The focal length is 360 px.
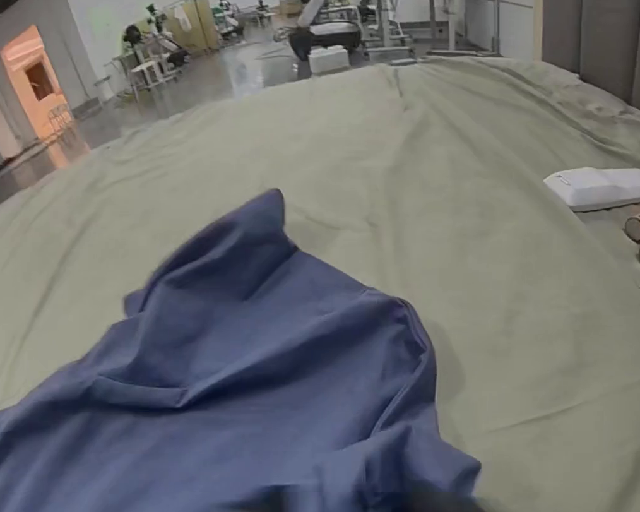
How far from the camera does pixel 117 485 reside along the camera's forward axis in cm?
17.4

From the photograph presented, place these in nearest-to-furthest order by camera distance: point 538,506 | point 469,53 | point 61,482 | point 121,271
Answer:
1. point 538,506
2. point 61,482
3. point 121,271
4. point 469,53

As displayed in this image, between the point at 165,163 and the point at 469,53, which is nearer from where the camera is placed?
the point at 165,163

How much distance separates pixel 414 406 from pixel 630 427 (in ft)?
0.400

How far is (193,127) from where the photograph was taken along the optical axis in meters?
0.630

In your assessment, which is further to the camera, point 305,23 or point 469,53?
point 305,23

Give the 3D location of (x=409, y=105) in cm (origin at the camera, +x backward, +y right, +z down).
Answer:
(-48.8, 12.4, -22.2)

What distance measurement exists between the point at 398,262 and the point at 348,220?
6.6 centimetres

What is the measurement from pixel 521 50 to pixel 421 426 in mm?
2942

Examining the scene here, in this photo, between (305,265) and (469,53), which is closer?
(305,265)

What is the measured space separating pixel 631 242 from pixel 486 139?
0.652 ft

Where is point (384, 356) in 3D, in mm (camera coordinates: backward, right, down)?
(-183, 34, 53)

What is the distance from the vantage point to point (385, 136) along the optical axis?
41.1 centimetres

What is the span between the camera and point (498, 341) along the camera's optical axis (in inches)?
7.17

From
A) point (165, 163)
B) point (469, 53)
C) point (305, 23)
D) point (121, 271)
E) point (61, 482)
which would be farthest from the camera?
point (305, 23)

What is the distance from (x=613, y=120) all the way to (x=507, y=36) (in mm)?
2738

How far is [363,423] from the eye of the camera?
0.558 feet

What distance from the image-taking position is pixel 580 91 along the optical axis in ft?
1.587

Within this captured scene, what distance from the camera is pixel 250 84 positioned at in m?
3.268

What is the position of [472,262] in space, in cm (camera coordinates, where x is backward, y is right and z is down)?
(-23.2, 10.4, 0.2)

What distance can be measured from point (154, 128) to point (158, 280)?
62.5 centimetres

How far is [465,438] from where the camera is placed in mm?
146

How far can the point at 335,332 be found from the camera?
19.0 cm
